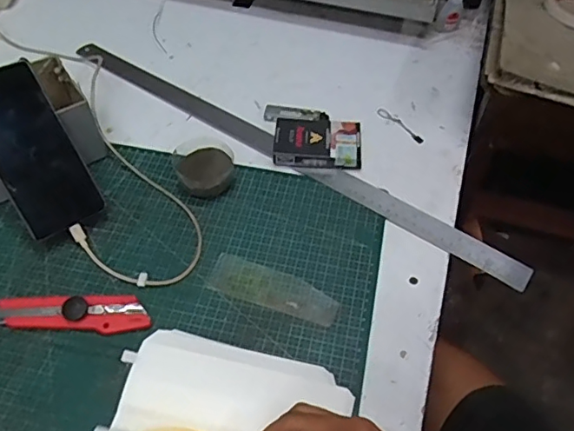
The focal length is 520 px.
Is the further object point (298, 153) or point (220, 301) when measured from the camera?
point (298, 153)

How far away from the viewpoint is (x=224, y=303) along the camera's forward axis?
48.5cm

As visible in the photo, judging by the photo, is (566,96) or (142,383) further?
(566,96)

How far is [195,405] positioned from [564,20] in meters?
0.585

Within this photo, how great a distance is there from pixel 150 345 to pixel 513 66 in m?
0.448

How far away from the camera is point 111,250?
1.713ft

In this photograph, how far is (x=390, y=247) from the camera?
527mm

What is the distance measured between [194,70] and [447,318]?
2.559 ft

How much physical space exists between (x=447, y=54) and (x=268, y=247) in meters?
0.411

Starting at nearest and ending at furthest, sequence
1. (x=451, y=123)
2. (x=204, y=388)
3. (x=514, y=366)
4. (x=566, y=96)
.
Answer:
(x=204, y=388) < (x=566, y=96) < (x=451, y=123) < (x=514, y=366)

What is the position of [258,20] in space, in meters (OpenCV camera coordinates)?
(-0.043, -0.291, 0.780)

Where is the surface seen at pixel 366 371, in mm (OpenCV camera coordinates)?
(68, 135, 451)

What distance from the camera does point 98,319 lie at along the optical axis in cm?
46.7

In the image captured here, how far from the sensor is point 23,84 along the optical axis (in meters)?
0.514

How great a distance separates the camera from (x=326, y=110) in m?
0.647

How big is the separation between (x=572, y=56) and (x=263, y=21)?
418 mm

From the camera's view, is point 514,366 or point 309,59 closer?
point 309,59

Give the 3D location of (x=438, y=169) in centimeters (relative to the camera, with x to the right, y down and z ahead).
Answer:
(17.3, -5.3, 60.0)

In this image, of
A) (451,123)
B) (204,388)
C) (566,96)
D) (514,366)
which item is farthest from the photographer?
(514,366)

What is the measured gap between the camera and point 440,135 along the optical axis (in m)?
0.625

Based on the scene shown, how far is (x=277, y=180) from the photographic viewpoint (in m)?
0.583

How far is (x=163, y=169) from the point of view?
0.591m

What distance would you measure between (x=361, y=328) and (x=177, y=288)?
176 mm
